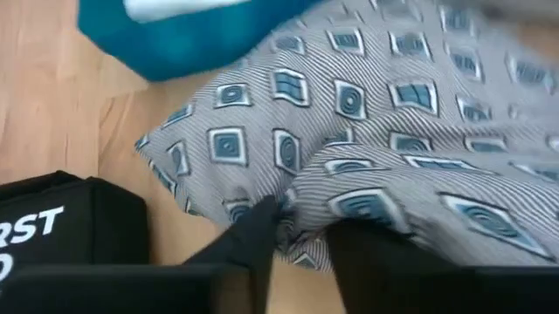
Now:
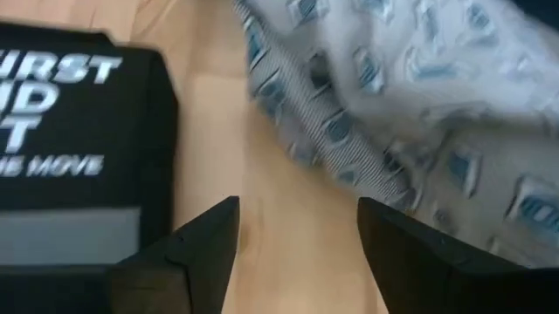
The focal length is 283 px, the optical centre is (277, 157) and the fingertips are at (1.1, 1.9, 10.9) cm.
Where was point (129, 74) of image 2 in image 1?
[72, 215]
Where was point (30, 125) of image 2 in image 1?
out of view
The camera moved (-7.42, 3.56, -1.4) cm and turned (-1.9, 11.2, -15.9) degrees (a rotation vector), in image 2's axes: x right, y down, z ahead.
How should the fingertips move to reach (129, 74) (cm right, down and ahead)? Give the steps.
Same point in image 1: (72, 215)
Lens distortion: small
With the camera's turn undone = (72, 215) rotated by (1.9, -11.2, 15.9) degrees = (-35, 138)
Parallax in x = -35 - 129 = -164 px
Pixels from centre = -35 - 277 = -312 px
Depth = (focal length * move right - pixels from centre * move ahead) / parallax = (283 * (-7.42) - (-312) * (-1.4)) / (-164) = (-2099.86 - 436.8) / (-164) = -2536.66 / (-164) = 15.5 cm
Right of the camera = (x - centre x) * depth / focal length = (129 - 277) * 15.5 / 283 = -8.1 cm
Down from the camera = (y - centre y) * depth / focal length = (74 - 157) * 15.5 / 283 = -4.5 cm
Offset = (right, down, depth) - fingertips = (-8.1, -4.5, 15.5) - (1.1, 1.9, 10.9) = (-9.2, -6.4, 4.6) cm
Would the fingertips close on that exact spot? no
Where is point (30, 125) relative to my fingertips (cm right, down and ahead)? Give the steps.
Same point in image 1: out of view, so can't triangulate
Estimated depth ≈ 13.1 cm
Right of the camera ≈ -11.6 cm
Down from the camera ≈ -1.5 cm
Offset = (right, down, depth) - fingertips = (-11.6, -1.5, 13.1) - (1.1, 1.9, 10.9) = (-12.7, -3.4, 2.2) cm
Would the fingertips close on that exact spot? no
